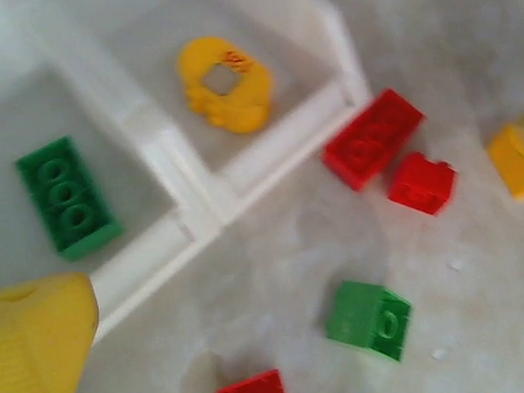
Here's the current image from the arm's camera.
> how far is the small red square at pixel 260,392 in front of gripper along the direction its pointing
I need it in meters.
Depth-wise, along the approach, the small red square at pixel 260,392 lies in front of the fingers by 0.073 meters.
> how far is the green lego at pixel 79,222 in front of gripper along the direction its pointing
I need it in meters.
Depth-wise, along the approach, the green lego at pixel 79,222 lies in front of the fingers by 0.134 meters.
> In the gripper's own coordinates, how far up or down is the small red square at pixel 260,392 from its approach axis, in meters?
In the end effector frame, the vertical misalignment between the approach axis and the small red square at pixel 260,392 is 0.136 meters down.
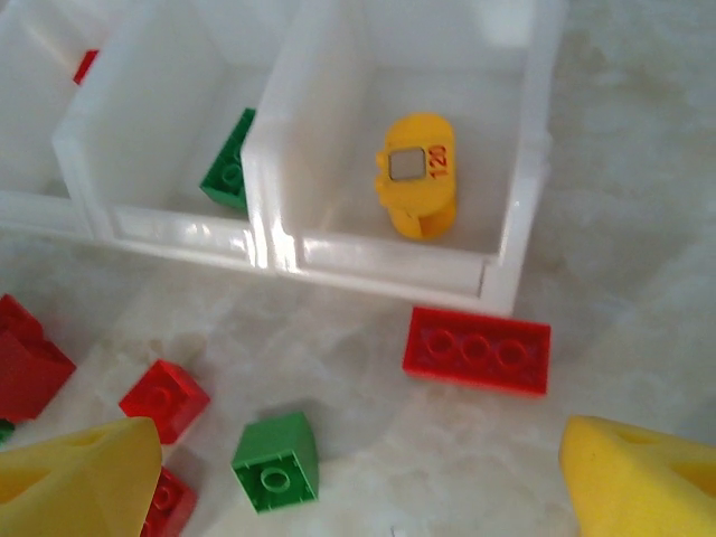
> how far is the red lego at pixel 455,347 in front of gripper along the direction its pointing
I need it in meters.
Depth-wise, along the approach, the red lego at pixel 455,347 lies in front of the fingers by 0.102 meters.
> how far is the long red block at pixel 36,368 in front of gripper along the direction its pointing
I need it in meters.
Depth-wise, along the approach, the long red block at pixel 36,368 lies in front of the fingers by 0.134 meters.
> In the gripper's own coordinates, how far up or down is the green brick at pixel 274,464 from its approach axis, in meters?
In the end effector frame, the vertical misalignment between the approach axis and the green brick at pixel 274,464 is 0.096 meters down.
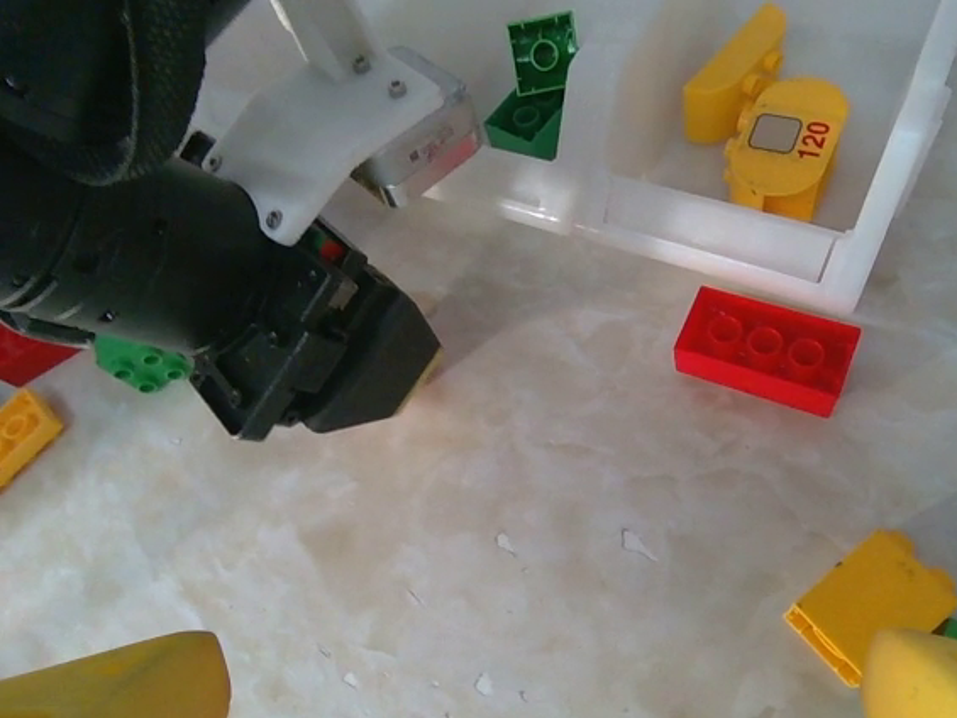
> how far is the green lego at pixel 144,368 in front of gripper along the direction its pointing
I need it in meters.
Depth-wise, along the approach, the green lego at pixel 144,368 lies in front of the fingers by 0.238 meters.
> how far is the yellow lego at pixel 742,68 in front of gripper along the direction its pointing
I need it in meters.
Depth-wise, along the approach, the yellow lego at pixel 742,68 lies in front of the fingers by 0.265 meters.
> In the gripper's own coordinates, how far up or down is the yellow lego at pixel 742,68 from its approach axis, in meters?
In the end effector frame, the vertical misalignment between the approach axis and the yellow lego at pixel 742,68 is 0.083 meters up.
